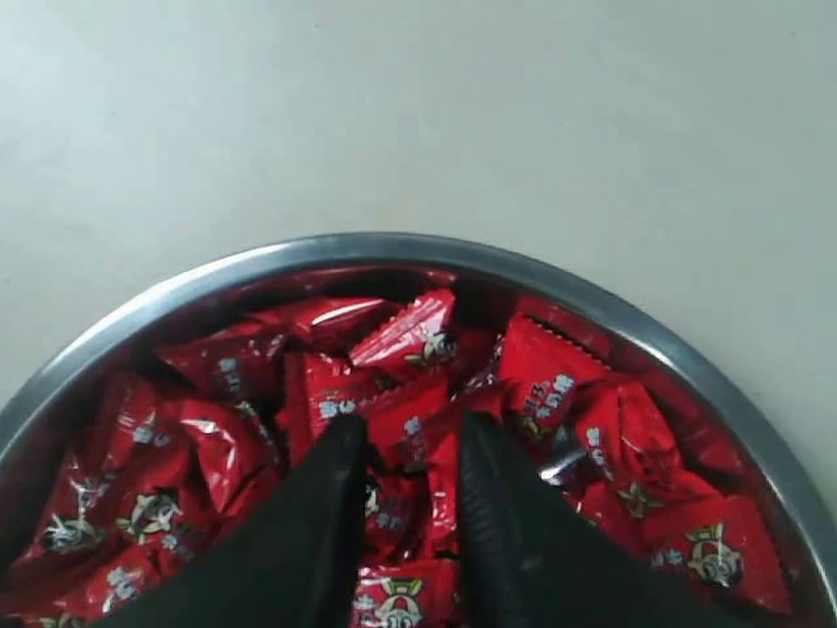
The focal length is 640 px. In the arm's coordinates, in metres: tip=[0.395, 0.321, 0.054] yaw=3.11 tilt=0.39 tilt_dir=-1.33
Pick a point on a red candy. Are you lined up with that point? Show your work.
Red candy: at (230, 365)
Going straight down, the gripper lands at: (429, 417)
Error right in the image: about -0.051 m
Error up in the image: about 0.011 m
Image right, in the arm's axes = (cos(yaw), sin(yaw)) = (cos(3.11), sin(3.11)) = (-1.000, 0.032)
Image up, in the arm's axes = (-sin(yaw), cos(yaw)) = (-0.032, -1.000)
Move = error right * image right + error up * image up = -0.051 * (-1.000, 0.032) + 0.011 * (-0.032, -1.000) = (0.051, -0.013) m
New position = tip + move = (0.395, 0.321) + (0.051, -0.013) = (0.446, 0.308) m
Distance to move = sqrt(0.051^2 + (-0.013)^2) = 0.053 m
Lined up (within 0.02 m)? 0.053 >= 0.02, so no
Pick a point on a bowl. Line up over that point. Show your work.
Bowl: at (387, 264)
Going straight down, the gripper lands at: (429, 417)
Error right in the image: about -0.011 m
Error up in the image: about 0.039 m
Image right, in the arm's axes = (cos(yaw), sin(yaw)) = (cos(3.11), sin(3.11)) = (-1.000, 0.032)
Image up, in the arm's axes = (-sin(yaw), cos(yaw)) = (-0.032, -1.000)
Move = error right * image right + error up * image up = -0.011 * (-1.000, 0.032) + 0.039 * (-0.032, -1.000) = (0.010, -0.039) m
New position = tip + move = (0.395, 0.321) + (0.010, -0.039) = (0.405, 0.282) m
Distance to move = sqrt(0.010^2 + (-0.039)^2) = 0.040 m
Lined up before the move (within 0.02 m)? 0.040 >= 0.02, so no
